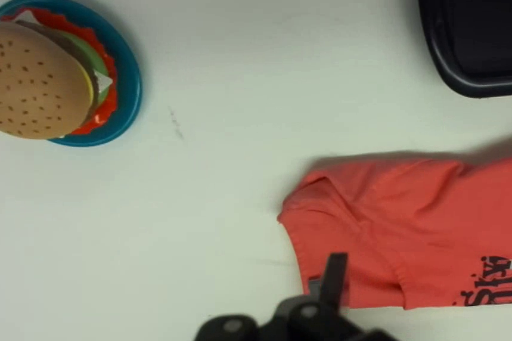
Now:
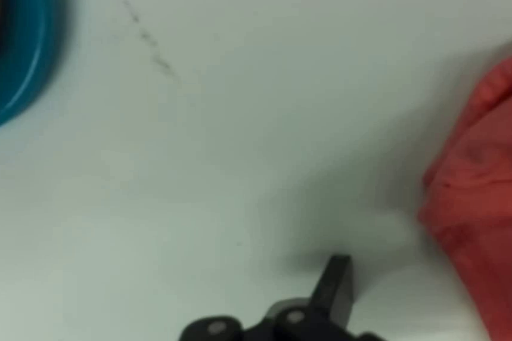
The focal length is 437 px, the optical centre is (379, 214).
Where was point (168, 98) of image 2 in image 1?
[177, 148]
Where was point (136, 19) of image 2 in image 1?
[171, 115]
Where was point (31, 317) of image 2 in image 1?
[82, 228]
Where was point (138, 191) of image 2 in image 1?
[153, 182]
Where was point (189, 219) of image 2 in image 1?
[174, 199]
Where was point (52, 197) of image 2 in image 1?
[110, 177]
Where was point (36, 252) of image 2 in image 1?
[94, 199]
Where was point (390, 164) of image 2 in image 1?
[269, 193]
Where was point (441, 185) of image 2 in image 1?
[286, 208]
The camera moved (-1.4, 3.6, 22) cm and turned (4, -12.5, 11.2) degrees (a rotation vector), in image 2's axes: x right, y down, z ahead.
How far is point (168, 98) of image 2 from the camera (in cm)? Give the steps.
Match in image 1: (177, 148)
Lens distortion: small
With the camera's turn undone = (177, 148) rotated by (-4, 12.5, -11.2) degrees = (279, 211)
Shift in y = 211 - 98 = 113 px
Pixels from centre = 211 - 214 = -3 px
Depth = (focal length * move down - pixels from centre * move ahead) / shift = (437 * 3.6 - (-3) * 22) / 113 = (1573.2 - (-66)) / 113 = 1639.2 / 113 = 14.5 cm
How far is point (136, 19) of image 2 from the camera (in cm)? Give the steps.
Match in image 1: (171, 115)
Lens distortion: small
With the camera's turn undone = (171, 115) rotated by (-4, 12.5, -11.2) degrees = (269, 182)
Shift in y = 182 - 19 = 163 px
Pixels from centre = 182 - 214 = -32 px
Depth = (focal length * move down - pixels from centre * move ahead) / shift = (437 * 3.6 - (-32) * 22) / 163 = (1573.2 - (-704)) / 163 = 2277.2 / 163 = 14.0 cm
